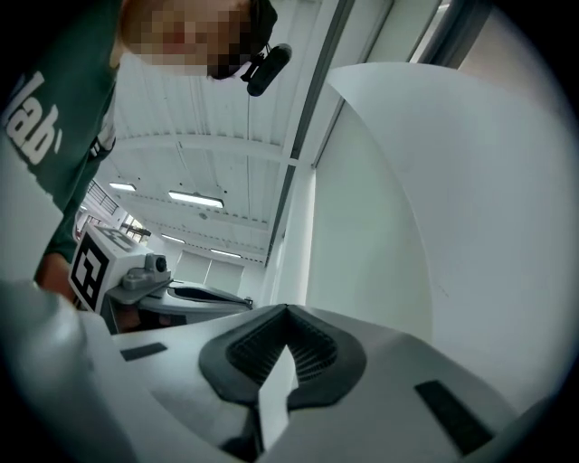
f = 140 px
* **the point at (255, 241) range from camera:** 3.863 metres.
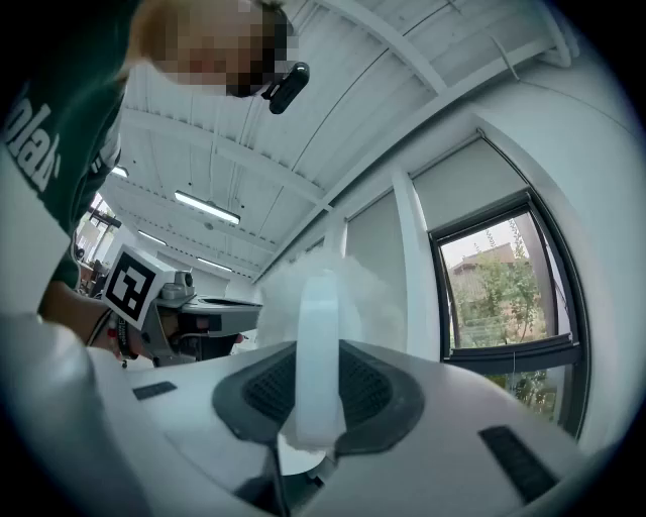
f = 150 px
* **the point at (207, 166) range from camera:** 1.492 metres.
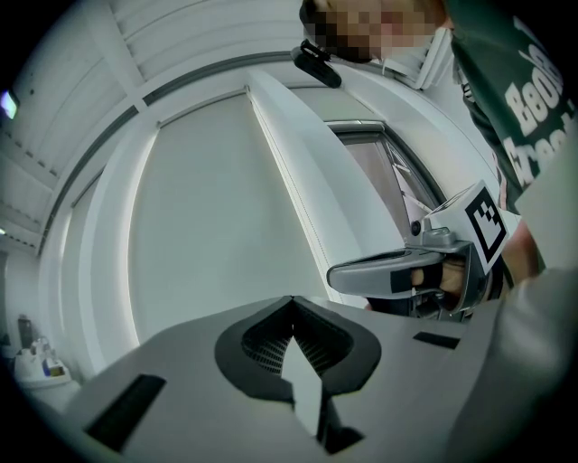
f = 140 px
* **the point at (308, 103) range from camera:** 0.662 metres.
